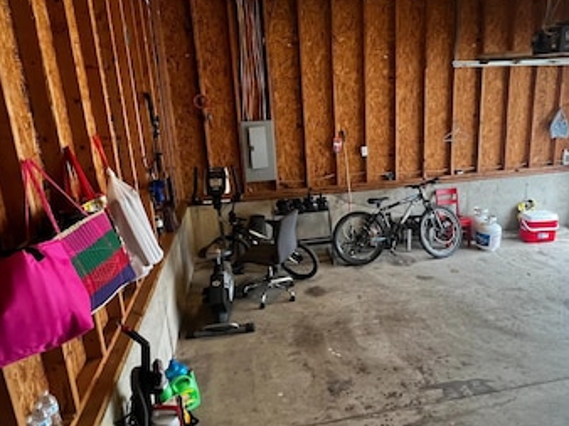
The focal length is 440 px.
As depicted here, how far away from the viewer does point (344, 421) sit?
2761mm

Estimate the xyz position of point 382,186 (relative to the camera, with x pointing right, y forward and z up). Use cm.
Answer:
(129, 552, 35)

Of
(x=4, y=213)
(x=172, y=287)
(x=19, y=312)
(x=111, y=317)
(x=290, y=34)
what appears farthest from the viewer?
(x=290, y=34)

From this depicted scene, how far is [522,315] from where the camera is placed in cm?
375

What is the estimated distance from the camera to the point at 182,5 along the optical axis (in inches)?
191

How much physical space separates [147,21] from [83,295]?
3.75m

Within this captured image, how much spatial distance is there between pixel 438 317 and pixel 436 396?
42.1 inches

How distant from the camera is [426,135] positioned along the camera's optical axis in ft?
18.1

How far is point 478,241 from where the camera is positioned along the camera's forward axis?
17.6ft

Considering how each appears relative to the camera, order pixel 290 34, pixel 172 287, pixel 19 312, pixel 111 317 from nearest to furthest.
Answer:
pixel 19 312
pixel 111 317
pixel 172 287
pixel 290 34

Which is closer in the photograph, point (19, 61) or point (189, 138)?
point (19, 61)

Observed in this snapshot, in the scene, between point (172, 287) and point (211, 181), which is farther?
point (211, 181)

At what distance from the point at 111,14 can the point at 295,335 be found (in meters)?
2.76

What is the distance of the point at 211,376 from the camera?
3336 millimetres

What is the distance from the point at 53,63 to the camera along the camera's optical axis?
2040 mm

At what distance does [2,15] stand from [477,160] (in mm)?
5342

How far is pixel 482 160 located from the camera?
5.68 m

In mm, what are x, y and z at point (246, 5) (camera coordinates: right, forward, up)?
(-393, 4877, 2314)

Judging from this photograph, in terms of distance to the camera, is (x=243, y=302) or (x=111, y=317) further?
(x=243, y=302)

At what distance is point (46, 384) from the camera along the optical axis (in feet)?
5.95

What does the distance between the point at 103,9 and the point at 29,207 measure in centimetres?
174

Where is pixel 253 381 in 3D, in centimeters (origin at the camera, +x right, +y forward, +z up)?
(-20, 323, -119)

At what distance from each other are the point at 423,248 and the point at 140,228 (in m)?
4.04
